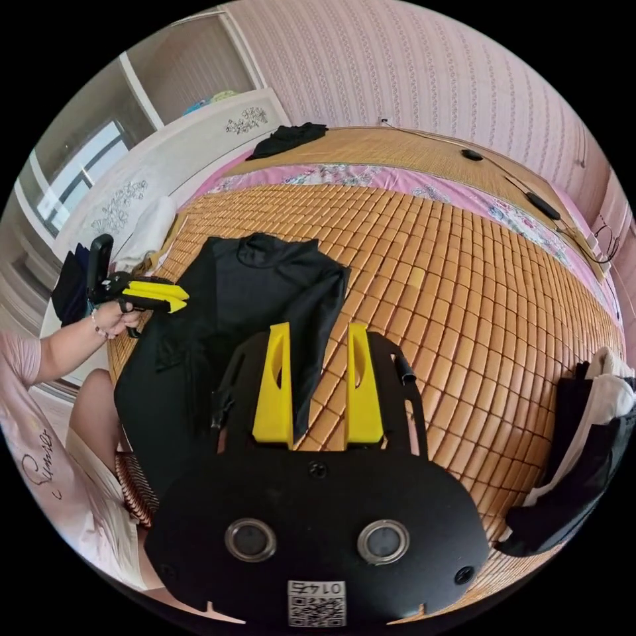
Now find how far the spot at pixel (191, 344) is from the spot at pixel (242, 174). Use cm.
Answer: approx. 120.2 centimeters
Please tell me whether the spot at pixel (191, 344) or the spot at pixel (315, 215) is farther from the camera.
Answer: the spot at pixel (315, 215)
how much further is the spot at pixel (234, 281) than the spot at pixel (313, 426) from the cam
Use cm.
Answer: approx. 18.2 centimeters
Need depth of the spot at pixel (242, 174) from the camera. Use cm.
Answer: approx. 94.3 centimeters
Straight-line distance, the spot at pixel (313, 426) to the spot at pixel (284, 287) (cm)?
Answer: approx. 27.3 centimeters
How far is the spot at pixel (234, 281) away from the spot at pixel (305, 239) (cm)?
Answer: approx. 20.8 centimeters
